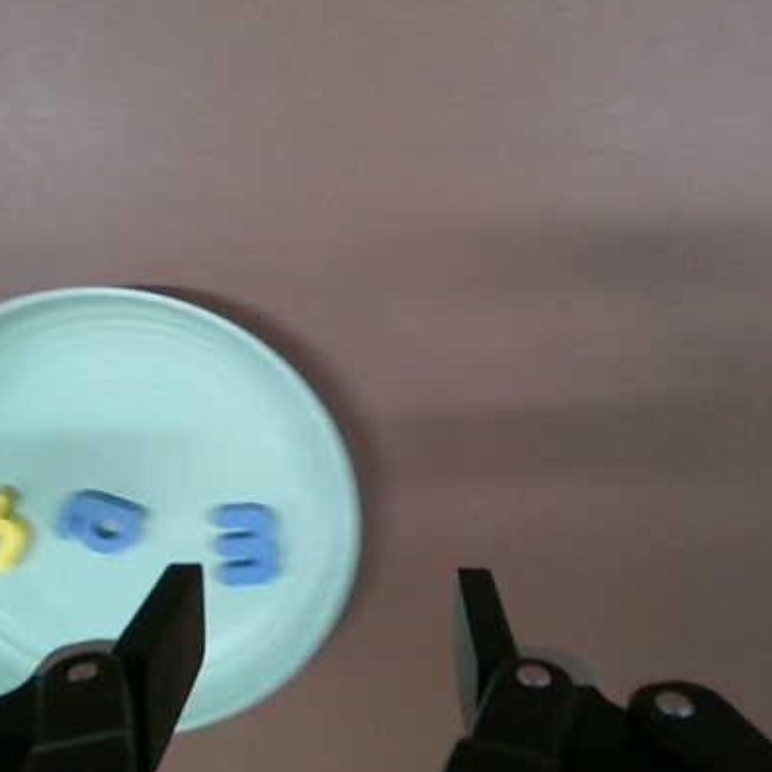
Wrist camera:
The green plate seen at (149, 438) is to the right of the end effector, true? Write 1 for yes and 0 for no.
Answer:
0
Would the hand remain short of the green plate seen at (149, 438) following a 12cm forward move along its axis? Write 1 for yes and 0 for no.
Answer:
1
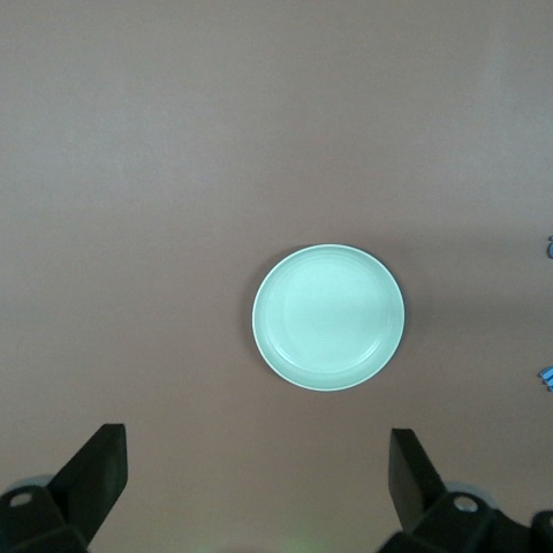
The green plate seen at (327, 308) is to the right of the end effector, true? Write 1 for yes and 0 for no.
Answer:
1
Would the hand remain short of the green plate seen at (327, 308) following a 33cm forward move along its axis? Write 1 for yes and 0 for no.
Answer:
1
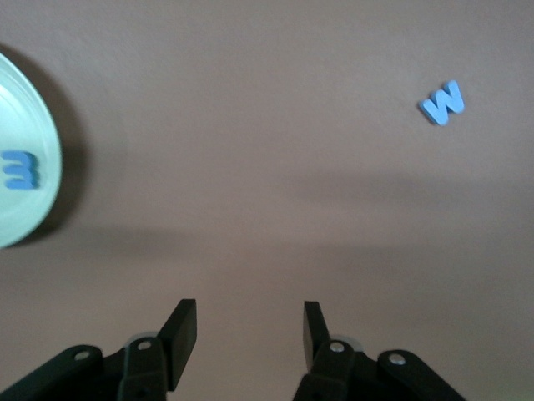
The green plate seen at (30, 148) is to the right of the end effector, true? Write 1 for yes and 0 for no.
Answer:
0
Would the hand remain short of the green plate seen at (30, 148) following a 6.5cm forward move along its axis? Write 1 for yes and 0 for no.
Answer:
1
